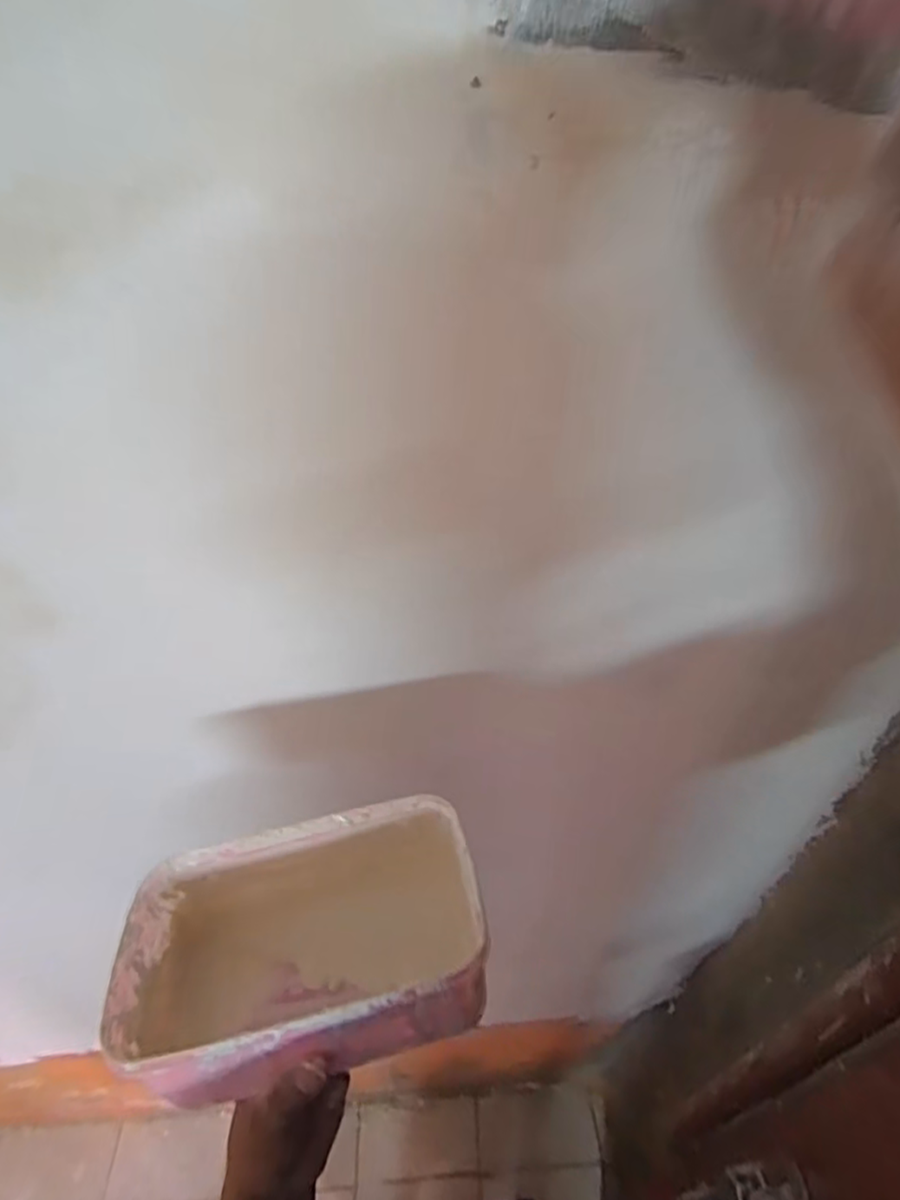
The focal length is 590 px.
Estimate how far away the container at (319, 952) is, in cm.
33.2
